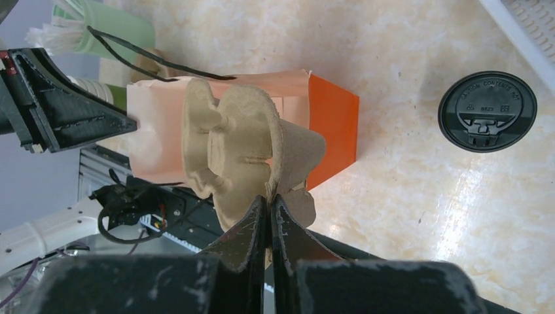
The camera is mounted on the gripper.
[request] How far into the scene is pixel [491, 61], counting from the camera? [m] Format: JSON
[reply] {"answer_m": 0.388}
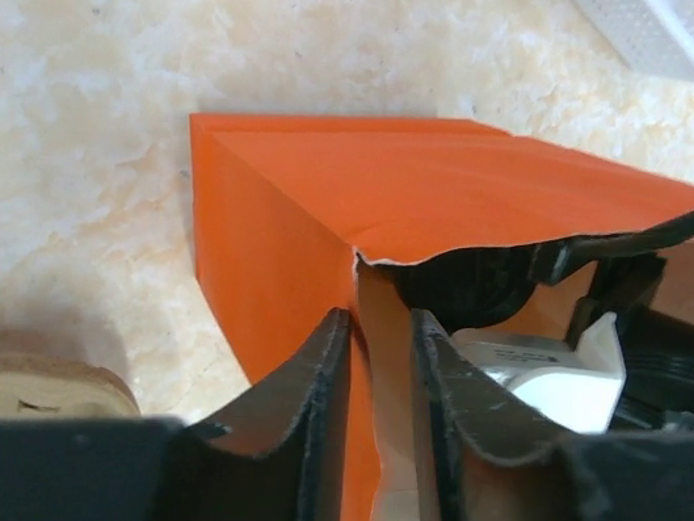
[request] How far into the scene is pixel [58, 479], counting from the camera? [m] Format: JSON
[reply] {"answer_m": 0.035}
